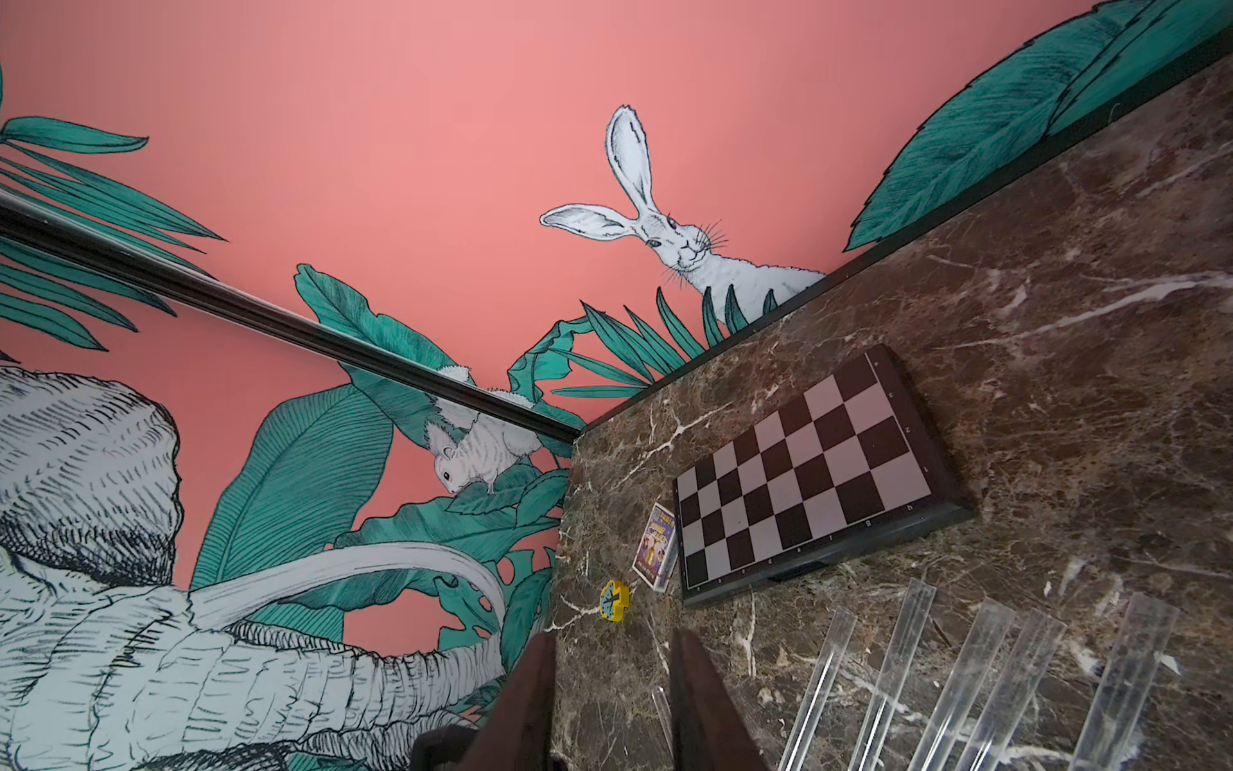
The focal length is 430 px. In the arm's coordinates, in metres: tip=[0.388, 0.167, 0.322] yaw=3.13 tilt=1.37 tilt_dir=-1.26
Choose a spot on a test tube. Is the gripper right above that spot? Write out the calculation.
Test tube: pixel (832, 651)
Going straight down, the gripper lands at: (1125, 742)
Gap right in the picture ≈ -0.143 m
Gap up in the picture ≈ 0.065 m
Picture right, in the arm's axes = (cos(yaw), sin(yaw)) = (cos(3.13), sin(3.13)) = (-1.000, 0.012)
Picture up, in the arm's axes = (-sin(yaw), cos(yaw)) = (-0.012, -1.000)
Move = gap right × picture right + gap up × picture up = -0.143 × (-1.000, 0.012) + 0.065 × (-0.012, -1.000) = (0.142, -0.067) m
Goal = tip + move = (0.388, 0.167) + (0.142, -0.067) = (0.530, 0.100) m
Distance to move = √(0.142² + (-0.067)²) = 0.157 m
Lined up (within 0.02 m)? 0.157 ≥ 0.02, so no
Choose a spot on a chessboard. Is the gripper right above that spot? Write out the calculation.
Chessboard: pixel (837, 480)
Going straight down, the gripper lands at: (1125, 742)
Gap right in the picture ≈ -0.076 m
Gap up in the picture ≈ 0.170 m
Picture right, in the arm's axes = (cos(yaw), sin(yaw)) = (cos(3.13), sin(3.13)) = (-1.000, 0.012)
Picture up, in the arm's axes = (-sin(yaw), cos(yaw)) = (-0.012, -1.000)
Move = gap right × picture right + gap up × picture up = -0.076 × (-1.000, 0.012) + 0.170 × (-0.012, -1.000) = (0.074, -0.171) m
Goal = tip + move = (0.388, 0.167) + (0.074, -0.171) = (0.462, -0.004) m
Distance to move = √(0.074² + (-0.171)²) = 0.186 m
Lined up (within 0.02 m)? 0.186 ≥ 0.02, so no
